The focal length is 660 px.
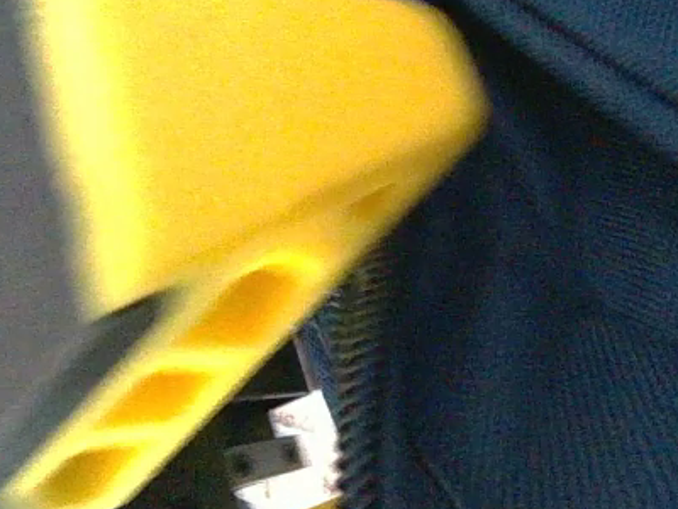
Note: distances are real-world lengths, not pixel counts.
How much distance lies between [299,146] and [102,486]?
42mm

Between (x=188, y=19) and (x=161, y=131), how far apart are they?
0.43 inches

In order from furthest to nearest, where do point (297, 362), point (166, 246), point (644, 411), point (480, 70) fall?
1. point (297, 362)
2. point (480, 70)
3. point (644, 411)
4. point (166, 246)

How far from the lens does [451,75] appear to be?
64 mm

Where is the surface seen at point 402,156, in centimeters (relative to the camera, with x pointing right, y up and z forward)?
(0.6, 0.9, 5.9)

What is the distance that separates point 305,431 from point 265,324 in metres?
0.306

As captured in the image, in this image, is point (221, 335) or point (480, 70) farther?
point (480, 70)

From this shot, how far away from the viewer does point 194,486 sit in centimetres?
12.5

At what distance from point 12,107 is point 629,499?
0.064 m

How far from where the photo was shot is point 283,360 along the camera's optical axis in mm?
169

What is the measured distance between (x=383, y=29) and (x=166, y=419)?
0.043 metres

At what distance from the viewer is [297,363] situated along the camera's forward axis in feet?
0.569

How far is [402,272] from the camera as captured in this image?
0.081 m

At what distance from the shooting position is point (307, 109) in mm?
57

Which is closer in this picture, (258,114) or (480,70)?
(258,114)

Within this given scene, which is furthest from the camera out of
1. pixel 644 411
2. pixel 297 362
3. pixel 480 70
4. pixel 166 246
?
pixel 297 362

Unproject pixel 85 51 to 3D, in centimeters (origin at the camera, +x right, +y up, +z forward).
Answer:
(-1.9, 1.5, 5.2)

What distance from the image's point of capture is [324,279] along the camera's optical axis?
65mm

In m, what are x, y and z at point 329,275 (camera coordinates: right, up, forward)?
(-0.001, -0.002, 0.065)

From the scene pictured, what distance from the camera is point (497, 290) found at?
0.266ft

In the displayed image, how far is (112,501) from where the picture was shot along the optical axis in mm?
73
